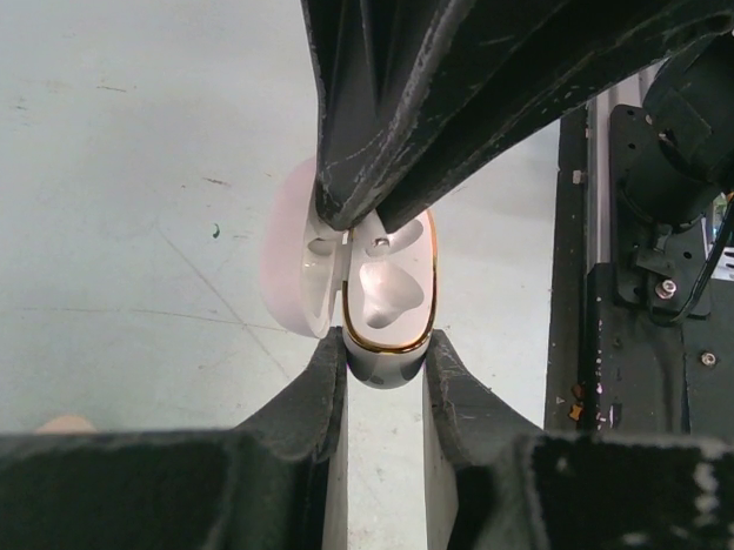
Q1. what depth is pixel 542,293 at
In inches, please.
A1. Around 14.3 inches.

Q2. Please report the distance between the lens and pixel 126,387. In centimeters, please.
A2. The camera is 32.8 centimeters from pixel 126,387.

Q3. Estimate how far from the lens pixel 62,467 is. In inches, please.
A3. Pixel 62,467 sits about 1.4 inches away.

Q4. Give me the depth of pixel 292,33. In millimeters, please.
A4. Approximately 486 millimeters.

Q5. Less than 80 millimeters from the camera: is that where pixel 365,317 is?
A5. No

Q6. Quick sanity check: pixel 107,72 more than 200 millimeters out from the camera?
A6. Yes

